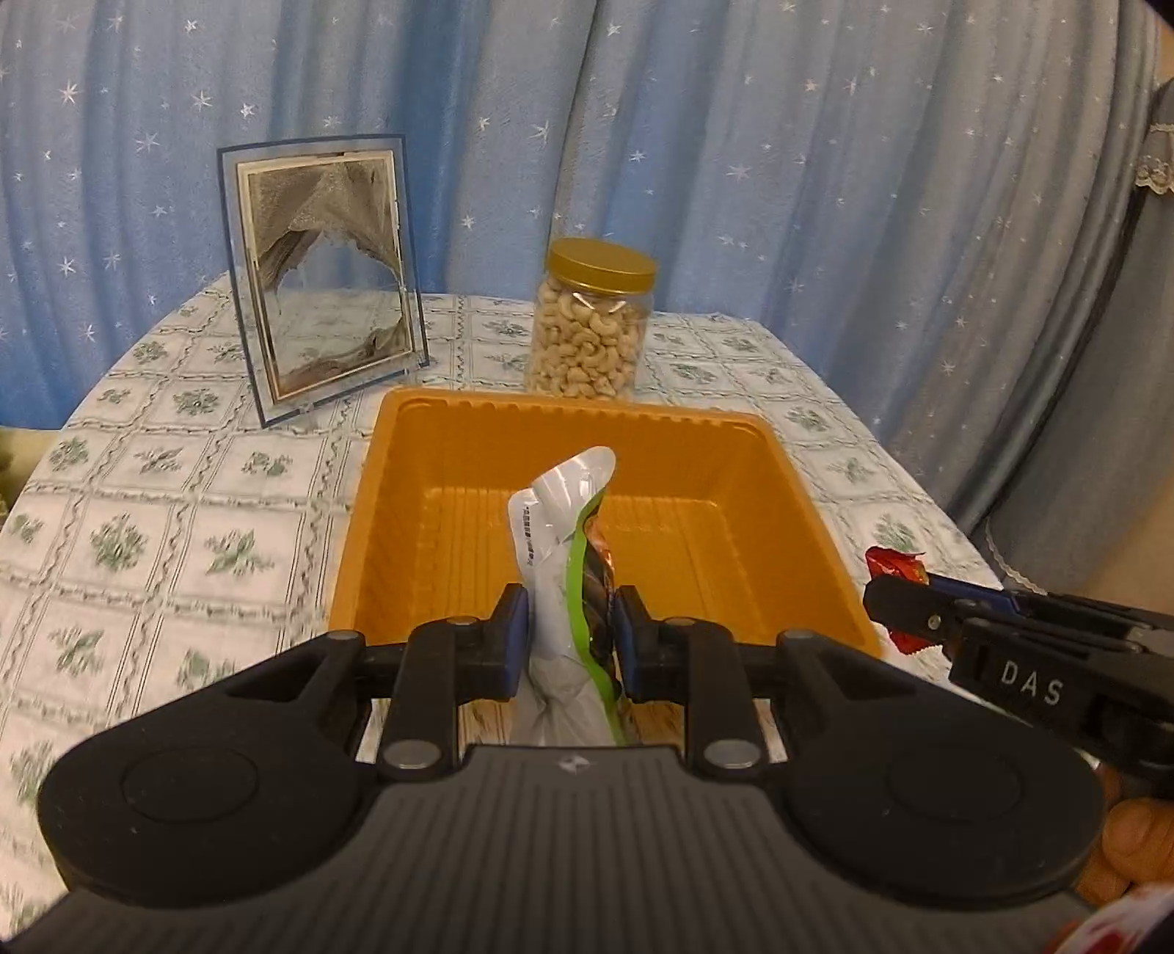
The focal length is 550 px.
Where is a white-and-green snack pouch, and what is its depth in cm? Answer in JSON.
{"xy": [569, 690], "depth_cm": 12.6}
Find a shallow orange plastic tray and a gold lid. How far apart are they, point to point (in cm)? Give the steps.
Shallow orange plastic tray: pixel (706, 514), depth ≈ 39.6 cm
Gold lid: pixel (588, 263), depth ≈ 40.6 cm
Difference in the image plane ≈ 21.3 cm
Depth difference = 40.6 - 39.6 = 1.0 cm
Distance = sqrt(difference in the image plane^2 + depth difference^2) = sqrt(21.3^2 + 1.0^2) = 21.3 cm
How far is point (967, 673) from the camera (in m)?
0.121
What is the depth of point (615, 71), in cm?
53.6
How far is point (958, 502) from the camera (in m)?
1.179
